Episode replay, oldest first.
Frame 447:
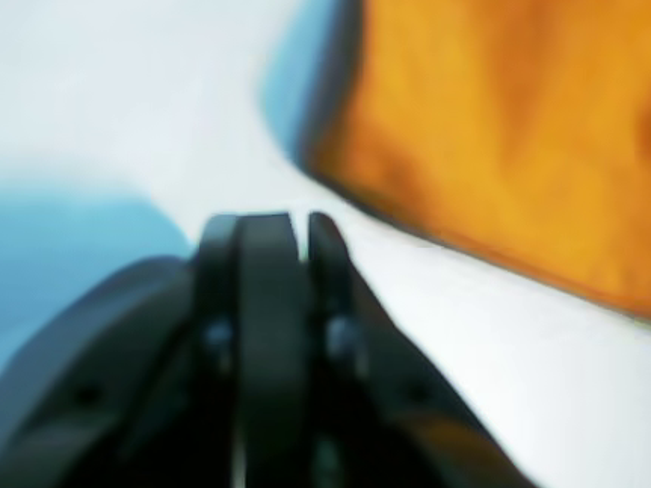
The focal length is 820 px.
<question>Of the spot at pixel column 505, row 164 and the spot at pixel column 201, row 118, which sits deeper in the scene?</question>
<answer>The spot at pixel column 505, row 164</answer>
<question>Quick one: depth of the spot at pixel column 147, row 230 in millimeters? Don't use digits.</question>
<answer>One hundred twenty-six millimetres</answer>
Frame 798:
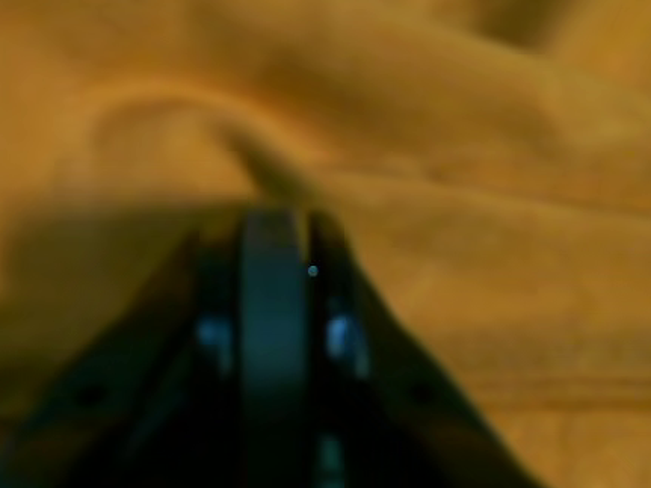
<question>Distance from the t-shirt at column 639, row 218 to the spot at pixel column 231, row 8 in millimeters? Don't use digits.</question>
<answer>Seventy-eight millimetres</answer>
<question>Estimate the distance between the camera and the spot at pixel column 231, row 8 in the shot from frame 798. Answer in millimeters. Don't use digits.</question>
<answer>One hundred thirty-four millimetres</answer>
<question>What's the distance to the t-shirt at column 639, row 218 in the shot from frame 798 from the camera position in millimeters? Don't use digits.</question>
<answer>One hundred forty-eight millimetres</answer>
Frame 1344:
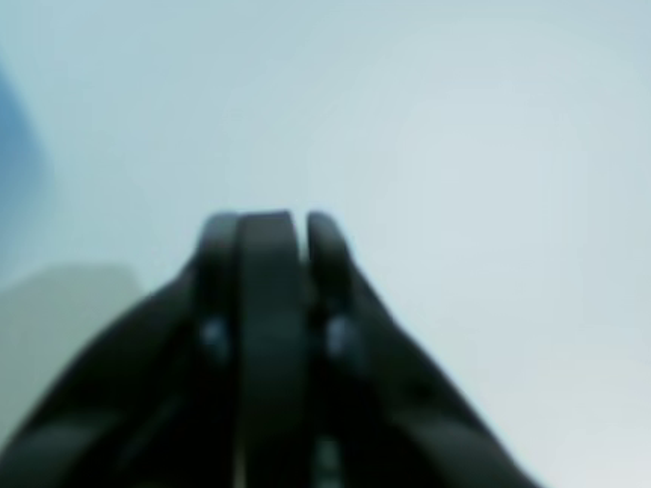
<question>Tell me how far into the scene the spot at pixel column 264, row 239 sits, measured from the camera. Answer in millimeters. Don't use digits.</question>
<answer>One hundred ten millimetres</answer>
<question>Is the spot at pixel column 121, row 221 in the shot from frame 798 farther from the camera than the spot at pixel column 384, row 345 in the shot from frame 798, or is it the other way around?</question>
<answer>The spot at pixel column 121, row 221 in the shot from frame 798</answer>
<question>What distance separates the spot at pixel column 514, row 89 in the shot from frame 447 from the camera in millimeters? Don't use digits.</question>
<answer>One hundred fifty-four millimetres</answer>
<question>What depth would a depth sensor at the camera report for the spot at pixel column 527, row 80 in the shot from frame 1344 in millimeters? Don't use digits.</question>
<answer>One hundred ninety-three millimetres</answer>
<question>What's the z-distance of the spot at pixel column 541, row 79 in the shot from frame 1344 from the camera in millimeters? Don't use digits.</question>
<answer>One hundred ninety-three millimetres</answer>
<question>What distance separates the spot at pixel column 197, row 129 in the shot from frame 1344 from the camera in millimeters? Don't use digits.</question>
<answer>One hundred eighty millimetres</answer>
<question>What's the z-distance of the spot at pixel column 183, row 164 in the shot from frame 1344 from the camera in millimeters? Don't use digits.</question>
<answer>One hundred seventy-nine millimetres</answer>
